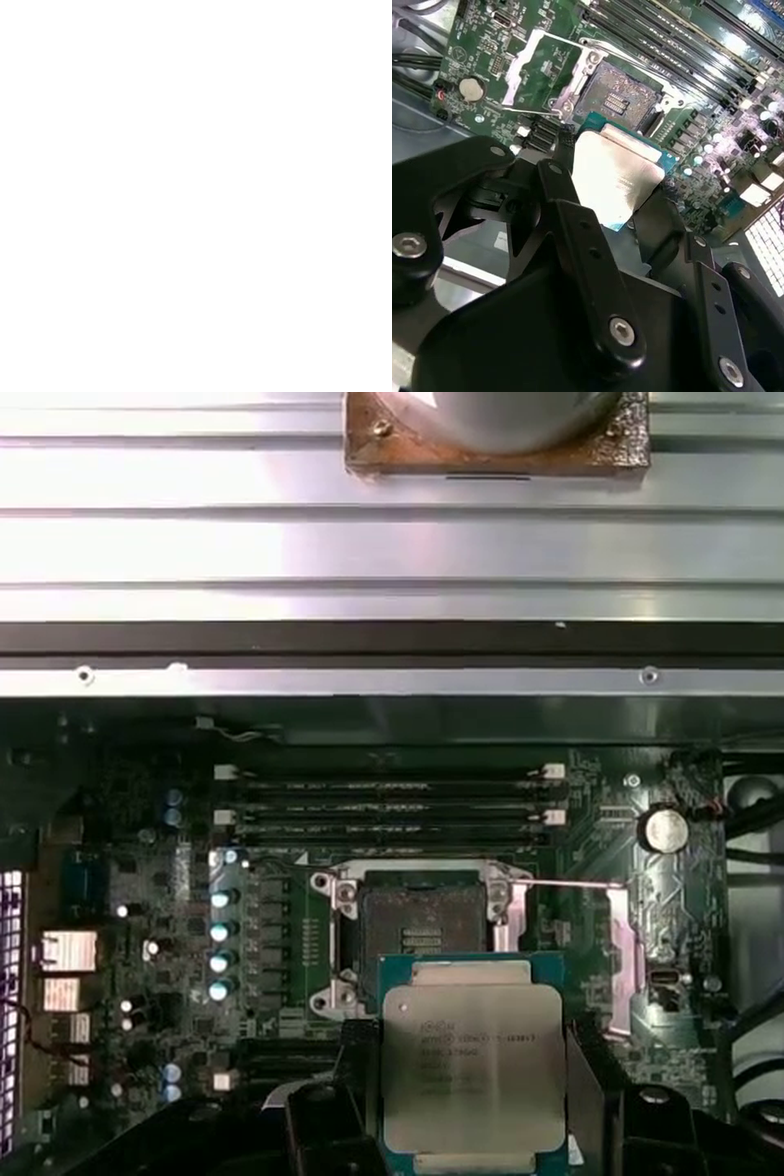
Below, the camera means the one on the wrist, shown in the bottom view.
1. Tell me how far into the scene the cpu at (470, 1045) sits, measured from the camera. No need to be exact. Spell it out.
Fifteen centimetres.
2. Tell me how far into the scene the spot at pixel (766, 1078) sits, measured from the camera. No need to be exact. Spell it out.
Thirty centimetres.
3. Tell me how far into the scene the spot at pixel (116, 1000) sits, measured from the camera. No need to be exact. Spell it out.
Thirty centimetres.
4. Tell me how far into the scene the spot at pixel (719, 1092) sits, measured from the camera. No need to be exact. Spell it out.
Twenty-nine centimetres.
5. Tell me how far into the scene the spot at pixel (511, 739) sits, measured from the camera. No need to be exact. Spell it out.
Twenty-nine centimetres.
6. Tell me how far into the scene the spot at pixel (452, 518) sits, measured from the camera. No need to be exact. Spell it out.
Thirty-four centimetres.
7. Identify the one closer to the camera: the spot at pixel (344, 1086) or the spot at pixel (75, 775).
The spot at pixel (344, 1086).
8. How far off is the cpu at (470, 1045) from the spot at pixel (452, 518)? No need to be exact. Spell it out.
Twenty-seven centimetres.
